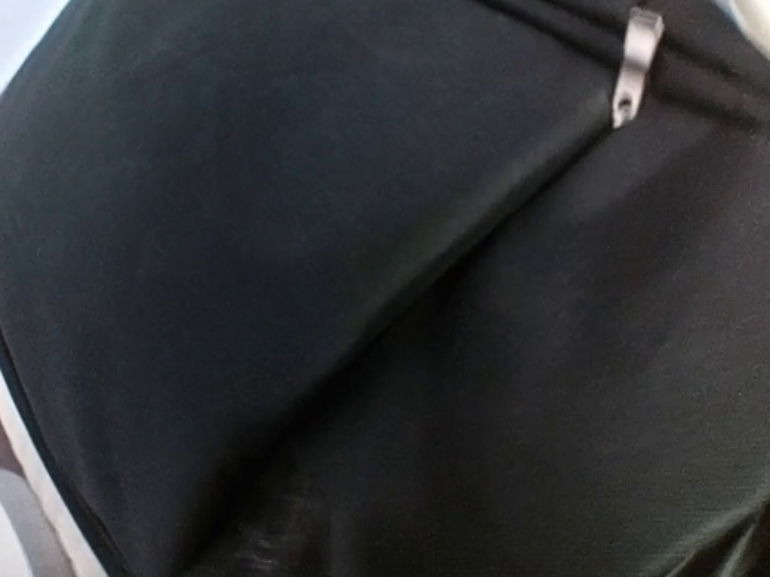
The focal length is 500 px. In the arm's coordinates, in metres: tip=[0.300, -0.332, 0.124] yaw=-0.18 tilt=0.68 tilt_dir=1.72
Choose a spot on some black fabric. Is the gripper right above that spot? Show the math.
Black fabric: at (347, 306)
Spot straight below the gripper: (437, 483)
Gap right in the image ≈ -0.024 m
Gap up in the image ≈ 0.042 m
Image right, in the arm's axes = (cos(yaw), sin(yaw)) = (cos(-0.18), sin(-0.18)) = (0.984, -0.179)
Image up, in the arm's axes = (-sin(yaw), cos(yaw)) = (0.179, 0.984)
Move = gap right · image right + gap up · image up = -0.024 · (0.984, -0.179) + 0.042 · (0.179, 0.984) = (-0.016, 0.046) m
New position = tip + move = (0.300, -0.332) + (-0.016, 0.046) = (0.284, -0.286) m
Distance to move = √((-0.016)² + 0.046²) = 0.049 m
Lined up (within 0.02 m)? 0.049 ≥ 0.02, so no
